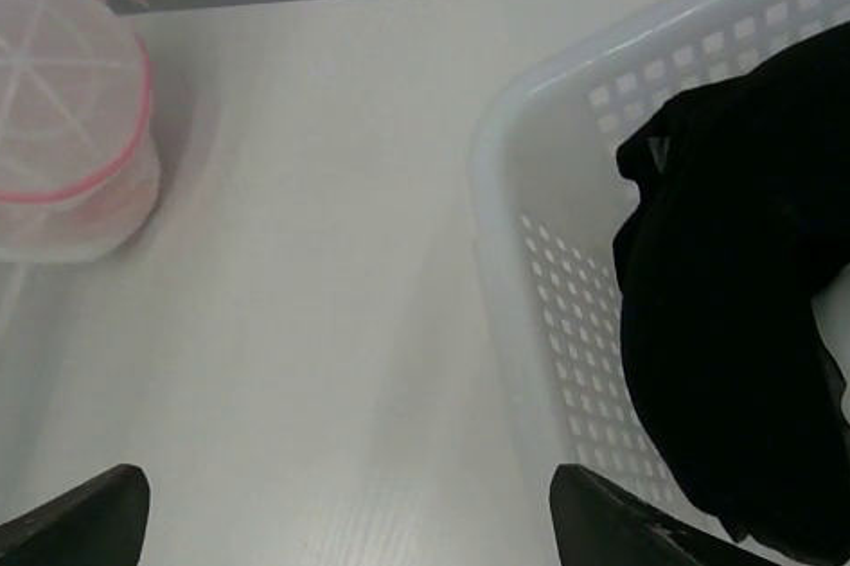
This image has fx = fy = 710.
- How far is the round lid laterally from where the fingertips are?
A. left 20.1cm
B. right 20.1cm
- A. left 20.1cm
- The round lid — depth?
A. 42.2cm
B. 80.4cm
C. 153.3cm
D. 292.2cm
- A. 42.2cm
